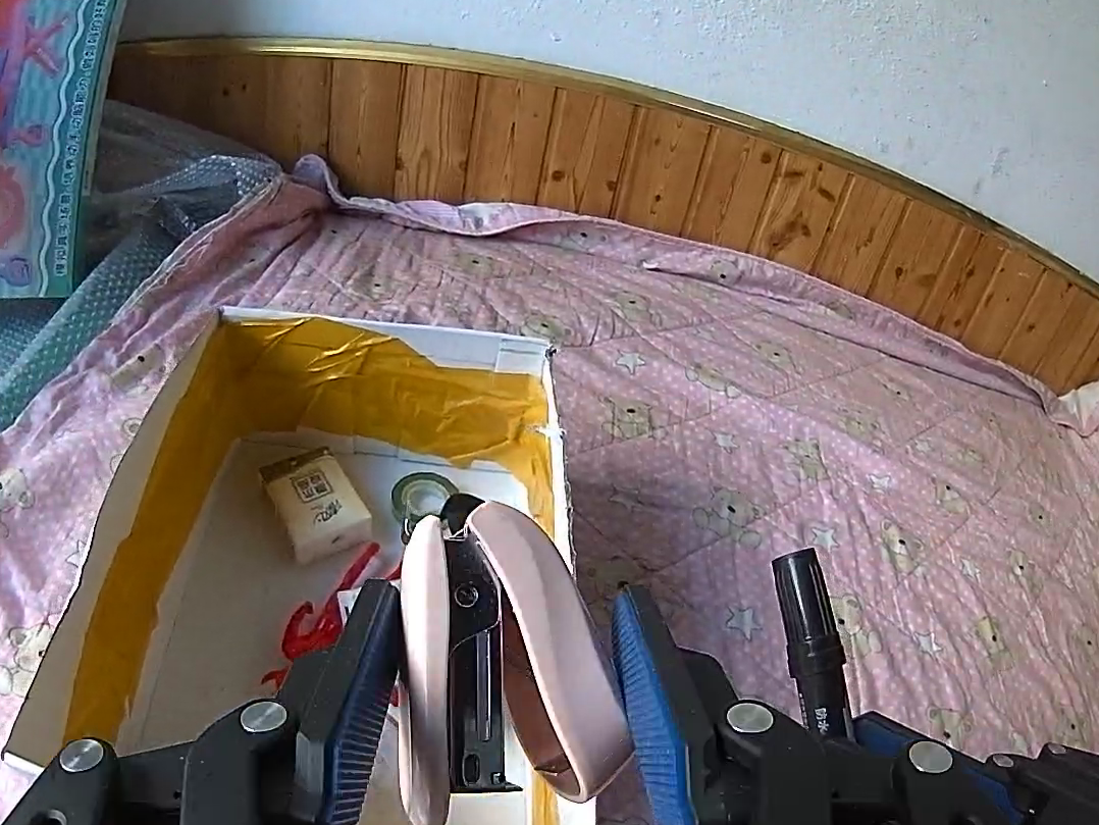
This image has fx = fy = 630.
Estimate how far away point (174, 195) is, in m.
0.604
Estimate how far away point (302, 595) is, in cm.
37.1
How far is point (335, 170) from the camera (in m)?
0.747
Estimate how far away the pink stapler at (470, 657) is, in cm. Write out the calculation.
Physical size: about 3.3 cm
Endpoints: (404, 671), (592, 634)
Apparent size = sqrt((592 - 404)^2 + (671 - 634)^2) = 192 px
Depth = focal length * physical size / apparent size = 630 * 3.3 / 192 = 10.8 cm
